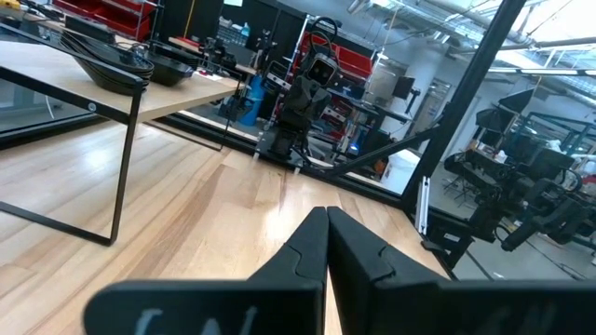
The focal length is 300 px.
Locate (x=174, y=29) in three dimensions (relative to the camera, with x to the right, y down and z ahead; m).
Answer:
(-1.701, -1.914, 4.048)

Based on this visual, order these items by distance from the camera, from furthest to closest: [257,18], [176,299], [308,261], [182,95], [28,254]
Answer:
[257,18], [182,95], [28,254], [308,261], [176,299]

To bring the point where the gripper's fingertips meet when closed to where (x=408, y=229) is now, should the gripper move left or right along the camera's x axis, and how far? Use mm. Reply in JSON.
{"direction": "right", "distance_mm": 240}

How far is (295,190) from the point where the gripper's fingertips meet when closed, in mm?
544

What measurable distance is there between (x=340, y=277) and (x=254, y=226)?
39.3 cm

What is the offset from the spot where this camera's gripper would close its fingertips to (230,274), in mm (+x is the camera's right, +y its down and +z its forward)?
(-91, 101, 241)

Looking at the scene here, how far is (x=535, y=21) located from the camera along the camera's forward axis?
3.826m

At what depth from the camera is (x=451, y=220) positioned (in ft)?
2.714

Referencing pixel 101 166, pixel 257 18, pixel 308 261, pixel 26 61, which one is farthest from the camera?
pixel 257 18

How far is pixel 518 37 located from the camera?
3930 mm

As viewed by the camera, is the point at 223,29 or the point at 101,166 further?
the point at 223,29

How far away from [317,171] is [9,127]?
57.5 cm

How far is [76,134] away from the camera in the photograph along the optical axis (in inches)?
20.16

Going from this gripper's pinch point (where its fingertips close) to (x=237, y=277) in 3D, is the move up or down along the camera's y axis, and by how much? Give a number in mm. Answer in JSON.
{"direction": "down", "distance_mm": 105}

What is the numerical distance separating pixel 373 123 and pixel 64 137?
13.540 feet

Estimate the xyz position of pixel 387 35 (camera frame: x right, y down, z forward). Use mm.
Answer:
(1247, -1923, 4274)

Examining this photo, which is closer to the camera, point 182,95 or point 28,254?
point 28,254

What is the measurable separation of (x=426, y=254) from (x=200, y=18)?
172.50 inches

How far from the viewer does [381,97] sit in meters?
4.315

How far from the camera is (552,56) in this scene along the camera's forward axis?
385.4 centimetres

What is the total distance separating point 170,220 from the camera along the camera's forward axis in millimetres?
399

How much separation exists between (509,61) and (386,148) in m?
4.431

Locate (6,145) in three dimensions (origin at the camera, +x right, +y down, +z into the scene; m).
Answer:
(-0.399, -0.034, 0.404)

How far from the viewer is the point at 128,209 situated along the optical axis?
0.385m

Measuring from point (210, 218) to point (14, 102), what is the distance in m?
2.859

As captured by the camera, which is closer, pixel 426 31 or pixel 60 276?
pixel 60 276

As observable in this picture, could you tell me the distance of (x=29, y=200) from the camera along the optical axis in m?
0.335
